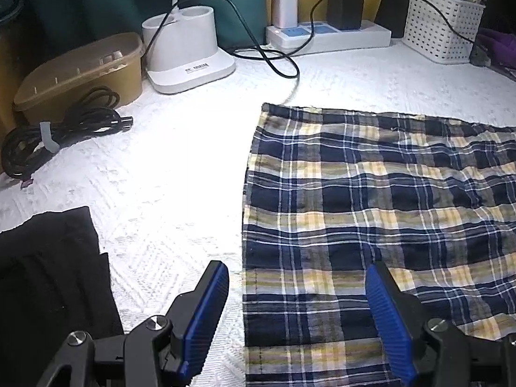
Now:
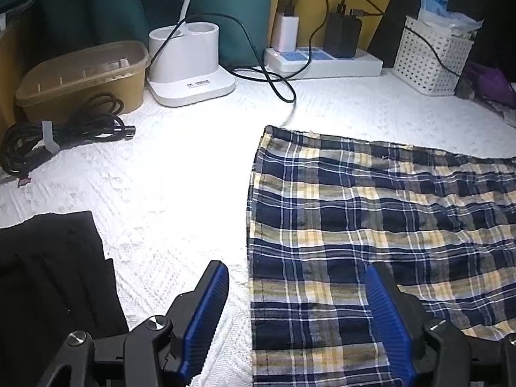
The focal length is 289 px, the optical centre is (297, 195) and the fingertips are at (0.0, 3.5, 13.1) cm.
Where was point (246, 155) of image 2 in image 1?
[247, 138]
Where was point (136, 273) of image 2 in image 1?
[130, 266]
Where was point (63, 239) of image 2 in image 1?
[60, 236]
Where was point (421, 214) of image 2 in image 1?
[434, 190]
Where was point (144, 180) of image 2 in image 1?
[140, 170]
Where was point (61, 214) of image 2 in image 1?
[59, 212]
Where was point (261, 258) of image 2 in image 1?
[255, 246]
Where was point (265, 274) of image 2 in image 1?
[259, 263]
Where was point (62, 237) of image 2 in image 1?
[59, 235]
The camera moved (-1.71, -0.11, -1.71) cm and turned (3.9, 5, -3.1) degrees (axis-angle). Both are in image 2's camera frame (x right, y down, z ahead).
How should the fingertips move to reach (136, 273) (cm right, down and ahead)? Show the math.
Same point in image 1: (130, 266)
Lens distortion: noticeable, but triangulation still works here
Without the rotation = (130, 266) rotated by (-3.9, -5, 3.1) degrees = (86, 281)
Parallax in x = 86 - 136 = -50 px
Pixels from centre = 86 - 297 = -211 px
Depth = (focal length * move right - pixels from centre * move ahead) / parallax = (289 * (-1.71) - (-211) * (-1.71)) / (-50) = (-494.19 - 360.81) / (-50) = -855 / (-50) = 17.1 cm
Right of the camera ~ -11.0 cm
Down from the camera ~ 5.3 cm
From the fingertips = (right, down, depth) - fingertips = (-11.0, 5.3, 17.1) - (0.0, 3.5, 13.1) = (-11.0, 1.8, 4.0) cm
Would the fingertips close on that exact spot? no
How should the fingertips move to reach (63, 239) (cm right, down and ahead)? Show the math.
Same point in image 1: (60, 236)
Lens distortion: too large to triangulate
Estimated depth ~ 14.5 cm
Right of the camera ~ -15.8 cm
Down from the camera ~ 2.9 cm
From the fingertips = (right, down, depth) - fingertips = (-15.8, 2.9, 14.5) - (0.0, 3.5, 13.1) = (-15.8, -0.6, 1.4) cm
Would the fingertips close on that exact spot? no
